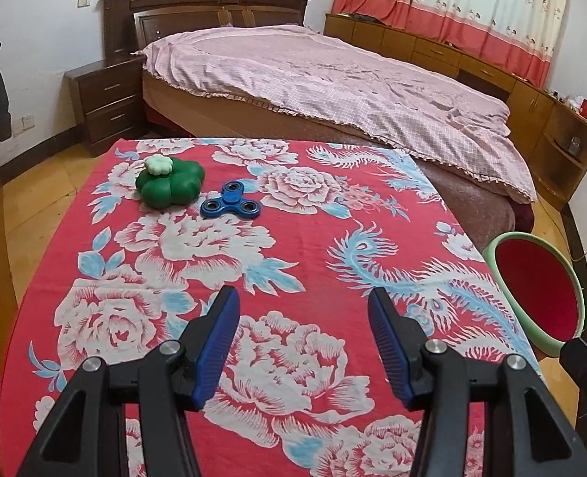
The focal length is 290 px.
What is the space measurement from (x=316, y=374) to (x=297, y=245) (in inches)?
5.68

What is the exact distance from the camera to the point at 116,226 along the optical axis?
0.298m

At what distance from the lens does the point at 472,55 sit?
6.612ft

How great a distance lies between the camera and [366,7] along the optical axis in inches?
94.17

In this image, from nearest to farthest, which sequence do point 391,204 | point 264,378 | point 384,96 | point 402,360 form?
1. point 402,360
2. point 264,378
3. point 391,204
4. point 384,96

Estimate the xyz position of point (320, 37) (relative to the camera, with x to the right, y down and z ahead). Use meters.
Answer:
(0.217, -1.765, 2.056)

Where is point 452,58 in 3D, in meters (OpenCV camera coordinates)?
(1.606, -1.808, 2.130)

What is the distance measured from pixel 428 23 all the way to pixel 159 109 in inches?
115.53

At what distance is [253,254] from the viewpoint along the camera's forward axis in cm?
29.6

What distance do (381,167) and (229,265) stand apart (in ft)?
1.028

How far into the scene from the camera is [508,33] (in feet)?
5.751

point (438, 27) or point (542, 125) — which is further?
point (438, 27)

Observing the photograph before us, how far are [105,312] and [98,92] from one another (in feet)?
5.017

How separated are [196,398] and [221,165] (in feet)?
1.266

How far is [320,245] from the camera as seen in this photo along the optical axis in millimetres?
317

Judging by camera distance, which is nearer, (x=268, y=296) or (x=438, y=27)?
(x=268, y=296)

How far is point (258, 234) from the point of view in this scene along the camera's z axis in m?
0.319

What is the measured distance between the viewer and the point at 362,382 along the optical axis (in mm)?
210

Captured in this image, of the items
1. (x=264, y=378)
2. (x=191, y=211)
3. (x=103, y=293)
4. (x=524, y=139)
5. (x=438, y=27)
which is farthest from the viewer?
(x=438, y=27)

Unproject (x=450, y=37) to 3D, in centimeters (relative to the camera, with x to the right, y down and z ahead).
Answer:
(169.5, -216.5, 217.4)

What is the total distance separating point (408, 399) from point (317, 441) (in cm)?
15.8

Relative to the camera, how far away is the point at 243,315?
247 mm

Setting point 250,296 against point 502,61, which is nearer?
point 250,296
